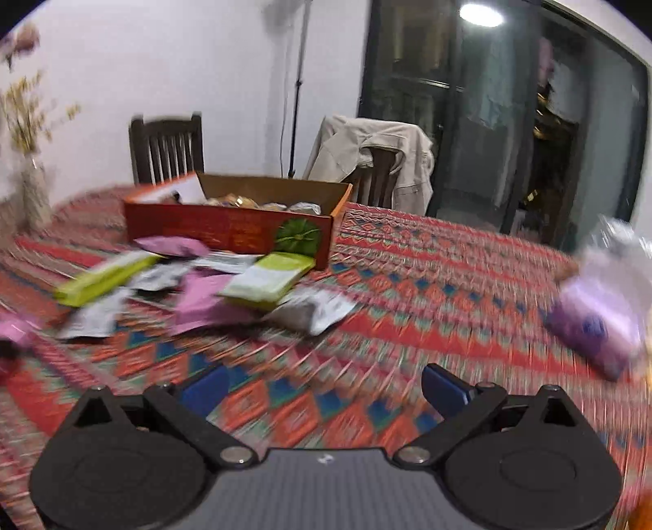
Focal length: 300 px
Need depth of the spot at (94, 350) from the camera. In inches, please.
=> 8.2
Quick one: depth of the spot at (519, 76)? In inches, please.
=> 58.5
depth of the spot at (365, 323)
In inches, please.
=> 11.2
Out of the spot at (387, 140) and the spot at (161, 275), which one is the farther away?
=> spot at (387, 140)
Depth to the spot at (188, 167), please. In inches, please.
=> 43.2
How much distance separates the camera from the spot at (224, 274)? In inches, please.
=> 11.8
